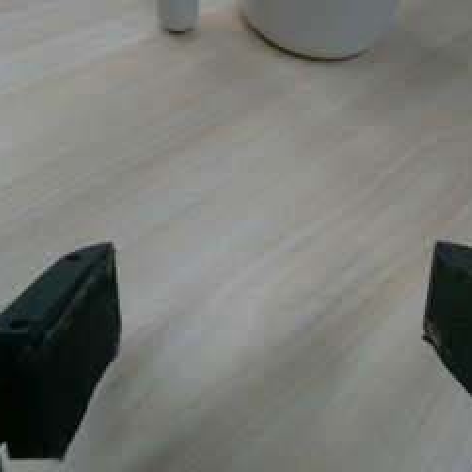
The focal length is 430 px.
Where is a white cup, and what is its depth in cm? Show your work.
Position in the image: (319, 28)
Edges: (256, 29), (386, 29)
Apparent size = 386 - 256 = 130 px
True size ≈ 5.7 cm
Distance = focal length * true size / apparent size = 430 * 5.7 / 130 = 18.9 cm
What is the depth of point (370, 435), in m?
0.113
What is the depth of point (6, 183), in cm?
13.8
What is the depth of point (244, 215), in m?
0.144
